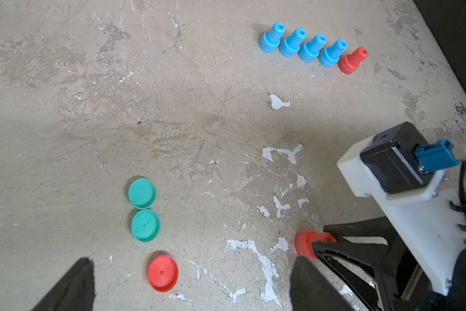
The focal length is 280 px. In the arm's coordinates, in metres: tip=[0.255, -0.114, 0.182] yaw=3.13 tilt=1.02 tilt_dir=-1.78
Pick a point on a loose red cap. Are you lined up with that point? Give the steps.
Loose red cap: at (162, 272)
Spot straight below the gripper: (133, 281)
Error right in the picture ≈ 0.024 m
Error up in the picture ≈ 0.007 m
Picture right, in the arm's axes = (cos(yaw), sin(yaw)) = (cos(3.13), sin(3.13)) = (-1.000, 0.012)
Picture up, in the arm's axes = (-sin(yaw), cos(yaw)) = (-0.012, -1.000)
Move = error right * picture right + error up * picture up = 0.024 * (-1.000, 0.012) + 0.007 * (-0.012, -1.000) = (-0.024, -0.007) m
Target = tip + move = (0.255, -0.114) + (-0.024, -0.007) = (0.231, -0.121) m
Distance to move = sqrt((-0.024)^2 + (-0.007)^2) = 0.025 m
Lined up (within 0.02 m)? 0.025 >= 0.02, so no
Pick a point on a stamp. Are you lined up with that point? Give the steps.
Stamp: at (307, 245)
Spot straight below the gripper: (133, 281)
Error right in the picture ≈ 0.166 m
Error up in the picture ≈ 0.030 m
Picture right, in the arm's axes = (cos(yaw), sin(yaw)) = (cos(3.13), sin(3.13)) = (-1.000, 0.012)
Picture up, in the arm's axes = (-sin(yaw), cos(yaw)) = (-0.012, -1.000)
Move = error right * picture right + error up * picture up = 0.166 * (-1.000, 0.012) + 0.030 * (-0.012, -1.000) = (-0.166, -0.028) m
Target = tip + move = (0.255, -0.114) + (-0.166, -0.028) = (0.089, -0.142) m
Distance to move = sqrt((-0.166)^2 + (-0.028)^2) = 0.168 m
Lined up (within 0.02 m)? 0.168 >= 0.02, so no
